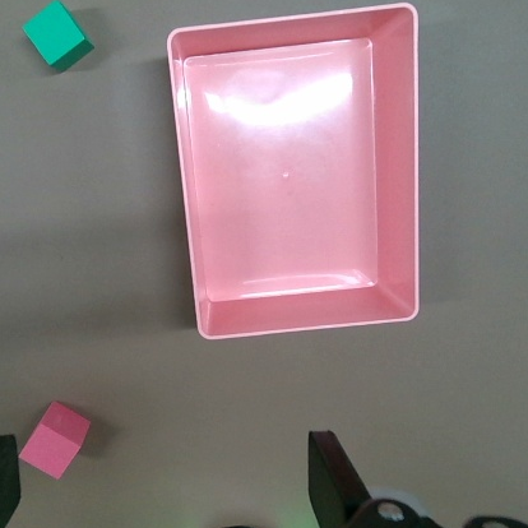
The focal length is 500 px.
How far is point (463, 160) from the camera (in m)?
0.590
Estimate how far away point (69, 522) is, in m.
0.723
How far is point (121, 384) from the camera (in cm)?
66.7
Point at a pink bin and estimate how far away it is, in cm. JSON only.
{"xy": [297, 106], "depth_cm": 57.9}
